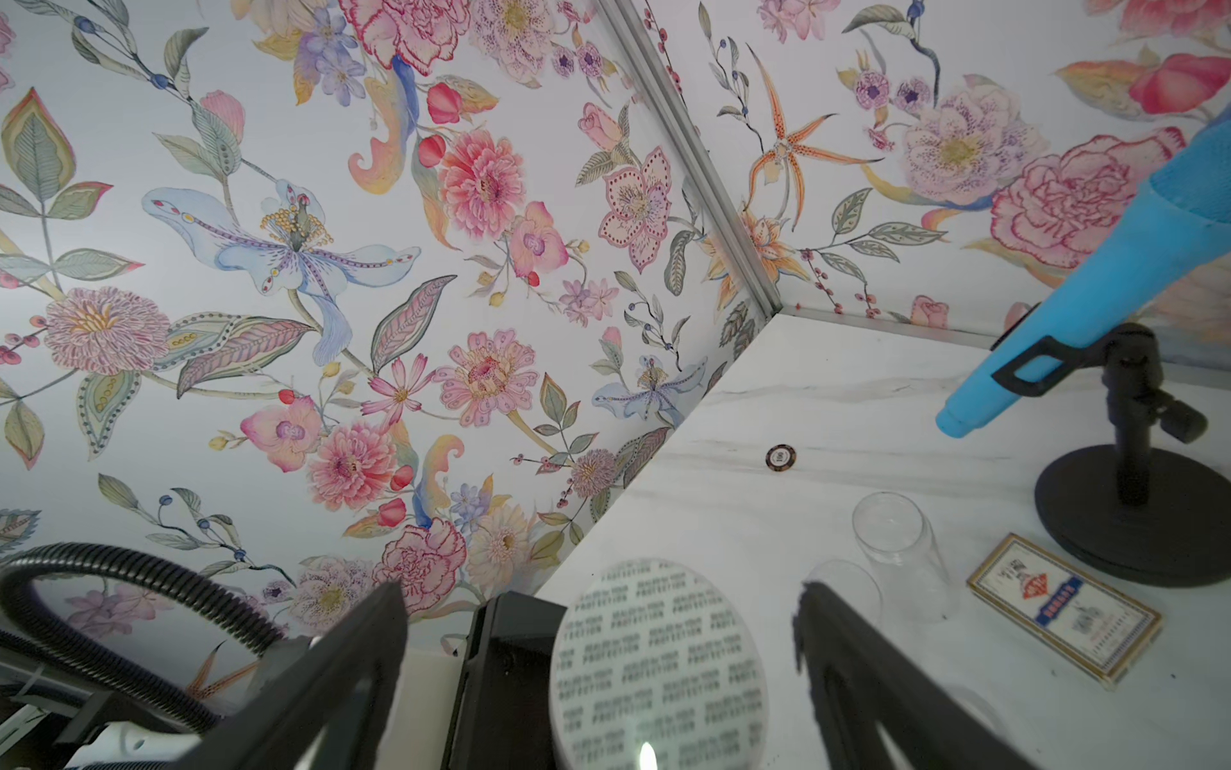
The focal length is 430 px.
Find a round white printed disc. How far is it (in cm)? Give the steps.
Pixel: (660, 666)
Endpoints: (551, 663), (761, 663)
Size in the image = 761 - 551 = 210 px
Actual size ≈ 5.4 cm
Distance from the camera = focal length × actual size / size in the image = 430 × 5.4 / 210 = 11.1 cm
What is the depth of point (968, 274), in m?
0.510
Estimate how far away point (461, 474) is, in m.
0.683
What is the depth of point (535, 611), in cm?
19.9
